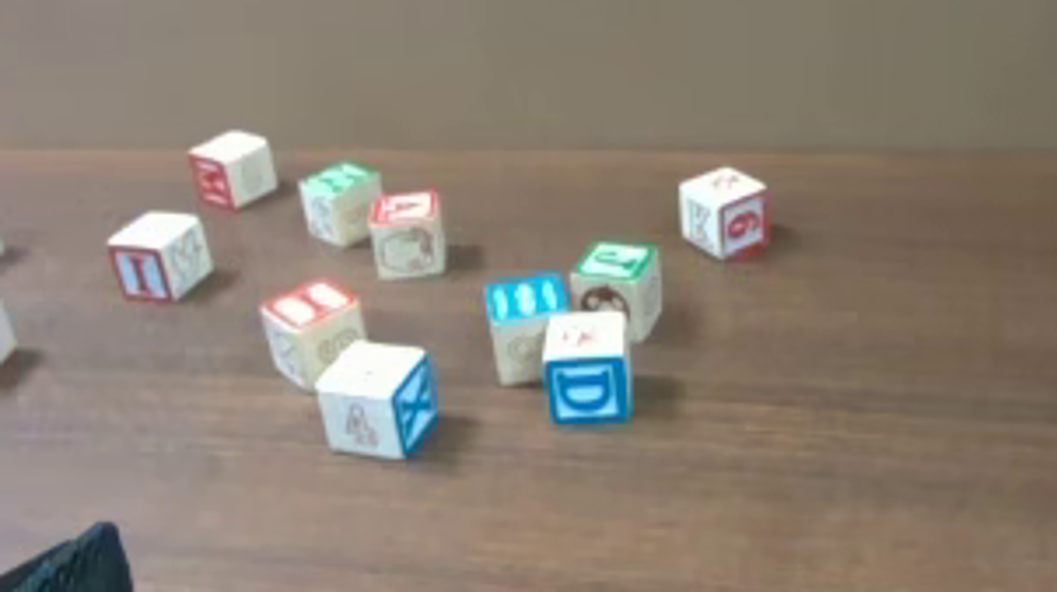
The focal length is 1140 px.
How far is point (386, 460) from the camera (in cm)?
40.6
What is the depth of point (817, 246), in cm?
52.8
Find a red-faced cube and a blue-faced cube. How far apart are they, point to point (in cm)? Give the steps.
Red-faced cube: pixel (726, 197), depth ≈ 51.2 cm
Blue-faced cube: pixel (376, 390), depth ≈ 39.6 cm
Difference in the image plane ≈ 14.3 cm
Depth difference = 51.2 - 39.6 = 11.6 cm
Distance = sqrt(difference in the image plane^2 + depth difference^2) = sqrt(14.3^2 + 11.6^2) = 18.4 cm
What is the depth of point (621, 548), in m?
0.358
